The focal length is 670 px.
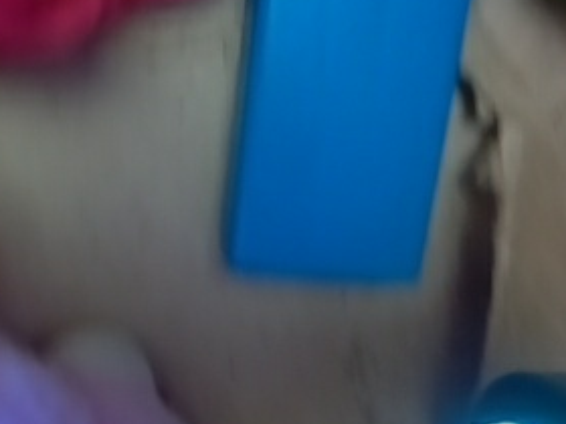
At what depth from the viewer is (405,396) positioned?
11.0cm

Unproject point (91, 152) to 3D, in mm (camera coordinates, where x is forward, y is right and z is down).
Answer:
(94, -27, -9)

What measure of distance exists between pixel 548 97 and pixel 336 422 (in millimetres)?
61

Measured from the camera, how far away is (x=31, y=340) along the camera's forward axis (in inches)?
3.75

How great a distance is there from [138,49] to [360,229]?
0.133ft

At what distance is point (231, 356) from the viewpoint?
10.3 cm

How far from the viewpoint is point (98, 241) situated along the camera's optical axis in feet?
0.315

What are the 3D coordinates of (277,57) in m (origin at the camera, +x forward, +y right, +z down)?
(0.086, -0.001, -0.020)

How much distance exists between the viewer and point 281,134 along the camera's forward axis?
0.089m

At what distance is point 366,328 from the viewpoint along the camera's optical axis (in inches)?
4.22

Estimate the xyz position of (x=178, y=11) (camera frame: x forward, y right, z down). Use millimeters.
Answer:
(94, -15, -29)

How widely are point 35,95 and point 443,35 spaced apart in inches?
2.21

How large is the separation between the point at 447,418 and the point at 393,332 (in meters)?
0.018

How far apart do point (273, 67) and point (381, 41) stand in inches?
0.56

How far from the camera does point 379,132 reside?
91mm

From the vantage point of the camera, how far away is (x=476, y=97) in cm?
10.3

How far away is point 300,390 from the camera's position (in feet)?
0.347

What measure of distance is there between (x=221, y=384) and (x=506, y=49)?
0.067 meters
